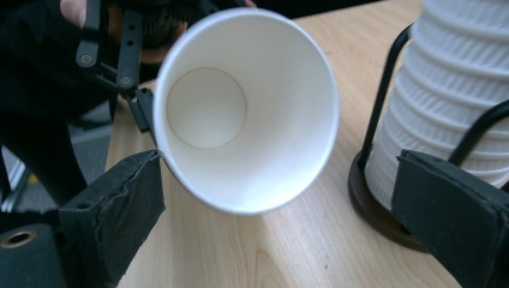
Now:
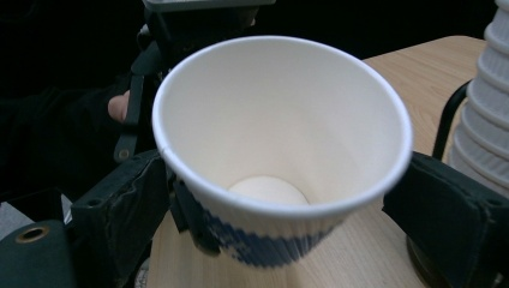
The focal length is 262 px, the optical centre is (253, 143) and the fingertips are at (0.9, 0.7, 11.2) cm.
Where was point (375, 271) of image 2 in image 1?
[317, 207]
